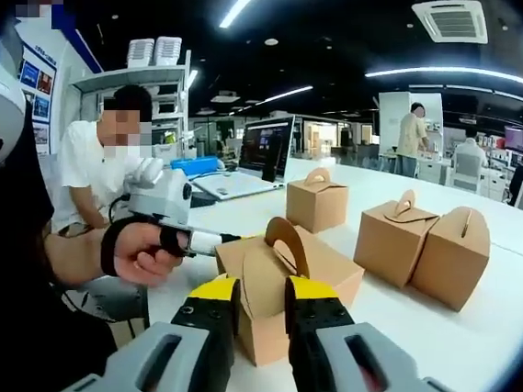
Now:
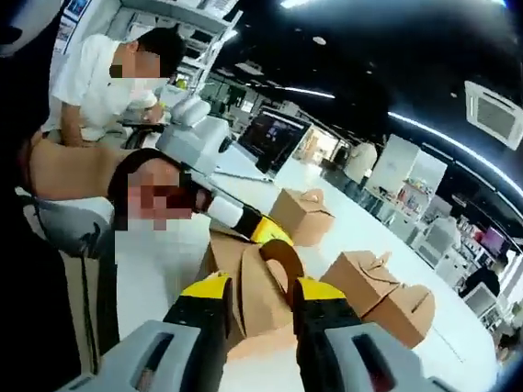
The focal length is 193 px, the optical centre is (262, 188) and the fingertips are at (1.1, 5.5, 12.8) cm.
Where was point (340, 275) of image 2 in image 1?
[370, 235]
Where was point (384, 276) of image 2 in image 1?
[416, 216]
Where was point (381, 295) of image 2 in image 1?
[421, 234]
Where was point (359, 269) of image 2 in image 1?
[386, 219]
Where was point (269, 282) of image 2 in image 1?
[278, 268]
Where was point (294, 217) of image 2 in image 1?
[308, 205]
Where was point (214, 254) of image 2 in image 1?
[221, 259]
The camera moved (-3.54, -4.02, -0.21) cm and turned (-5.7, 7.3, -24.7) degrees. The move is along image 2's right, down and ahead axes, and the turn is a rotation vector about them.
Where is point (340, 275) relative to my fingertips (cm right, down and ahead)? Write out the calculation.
In image 1: (370, 235)
Lens distortion: too large to triangulate
Estimated depth ≈ 25.3 cm
Right of the camera ≈ 11.8 cm
Down from the camera ≈ 13.3 cm
From the fingertips = (right, down, depth) − fingertips = (11.8, 13.3, 25.3) − (1.1, 5.5, 12.8) = (10.7, 7.8, 12.5) cm
Would the fingertips close on that exact spot? no
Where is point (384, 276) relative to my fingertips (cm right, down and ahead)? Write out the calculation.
In image 1: (416, 216)
Lens distortion: too large to triangulate
Estimated depth ≈ 22.8 cm
Right of the camera ≈ 18.7 cm
Down from the camera ≈ 13.6 cm
From the fingertips = (right, down, depth) − fingertips = (18.7, 13.6, 22.8) − (1.1, 5.5, 12.8) = (17.6, 8.1, 10.0) cm
Would the fingertips close on that exact spot? no
